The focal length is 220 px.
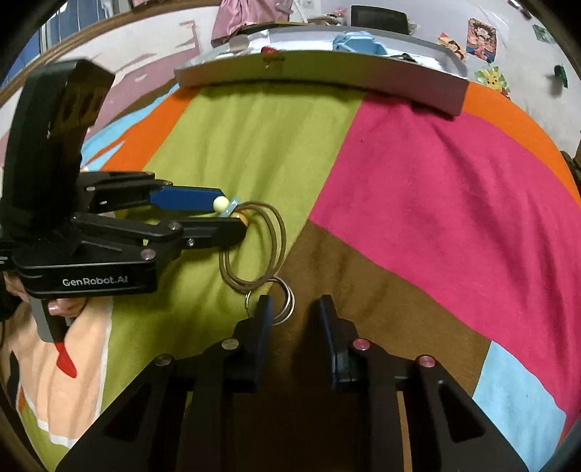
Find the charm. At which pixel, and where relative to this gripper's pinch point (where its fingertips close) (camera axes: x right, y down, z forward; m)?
(223, 205), offset (-0.047, -0.063, 0.014)

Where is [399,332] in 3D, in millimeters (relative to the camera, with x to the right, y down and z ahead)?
(56, 46, 102)

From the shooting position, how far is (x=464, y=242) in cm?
10.9

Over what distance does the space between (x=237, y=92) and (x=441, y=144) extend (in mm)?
199

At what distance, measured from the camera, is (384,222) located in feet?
0.419

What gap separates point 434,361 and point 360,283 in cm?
6.3

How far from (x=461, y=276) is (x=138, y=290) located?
16.7 cm

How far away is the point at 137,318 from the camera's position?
12.1cm

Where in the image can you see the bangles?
[254, 251]

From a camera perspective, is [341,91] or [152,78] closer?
[341,91]

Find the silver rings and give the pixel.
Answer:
[289,302]

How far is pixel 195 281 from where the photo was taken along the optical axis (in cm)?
13.4

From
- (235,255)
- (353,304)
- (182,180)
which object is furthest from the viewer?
(182,180)

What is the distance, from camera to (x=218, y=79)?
0.622 ft

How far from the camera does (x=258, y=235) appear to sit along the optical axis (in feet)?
0.468

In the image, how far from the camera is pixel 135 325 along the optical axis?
0.392ft

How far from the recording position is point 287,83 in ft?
0.556

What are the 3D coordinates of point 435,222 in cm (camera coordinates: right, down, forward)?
(8.9, -1.4, 11.8)

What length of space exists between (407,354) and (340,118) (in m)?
0.163

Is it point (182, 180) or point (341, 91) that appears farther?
point (182, 180)
